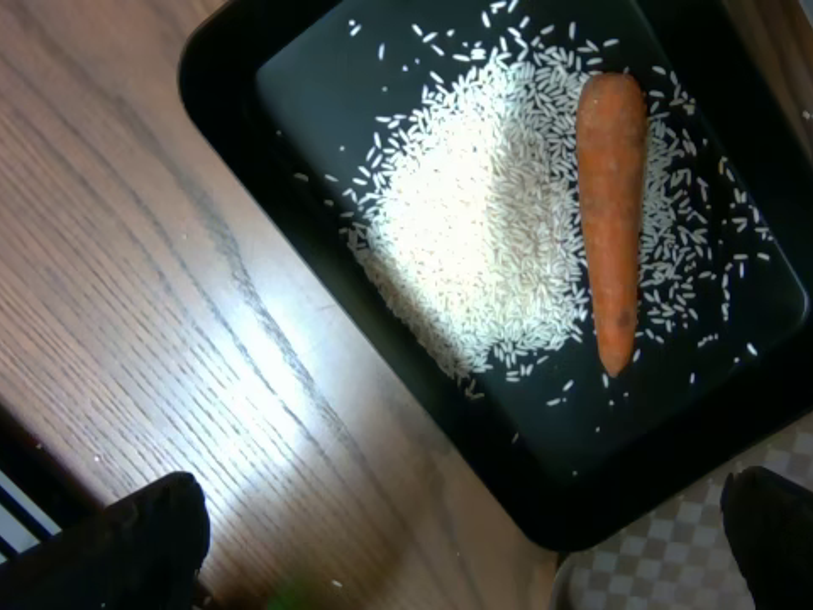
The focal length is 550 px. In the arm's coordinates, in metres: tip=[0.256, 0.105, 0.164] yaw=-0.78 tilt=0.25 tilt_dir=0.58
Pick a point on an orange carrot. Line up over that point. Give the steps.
Orange carrot: at (613, 126)
Where the gripper would land: (440, 302)
Offset right in the image ≈ 0.068 m
Offset up in the image ≈ 0.078 m
Image right, in the arm's axes = (cos(yaw), sin(yaw)) = (cos(-0.78), sin(-0.78)) = (0.711, -0.703)
Image up, in the arm's axes = (-sin(yaw), cos(yaw)) = (0.703, 0.711)
Move = offset right × image right + offset up × image up = 0.068 × (0.711, -0.703) + 0.078 × (0.703, 0.711) = (0.103, 0.008) m
Goal = tip + move = (0.256, 0.105) + (0.103, 0.008) = (0.359, 0.113) m
Length of the move = √(0.103² + 0.008²) = 0.103 m
Lined up to begin with (within 0.02 m)? 0.103 ≥ 0.02, so no
